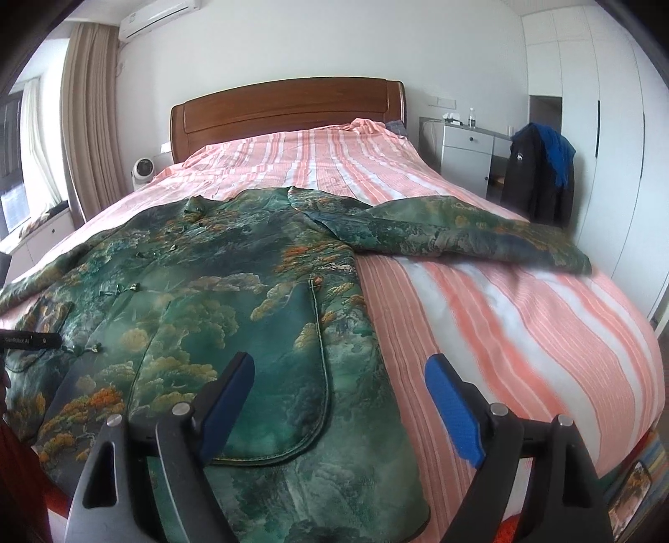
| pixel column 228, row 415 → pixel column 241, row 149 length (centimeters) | 178.2 |
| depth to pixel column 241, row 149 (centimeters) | 145.0 |
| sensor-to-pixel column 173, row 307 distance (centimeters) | 21.0 |
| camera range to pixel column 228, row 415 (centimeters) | 7.6 |
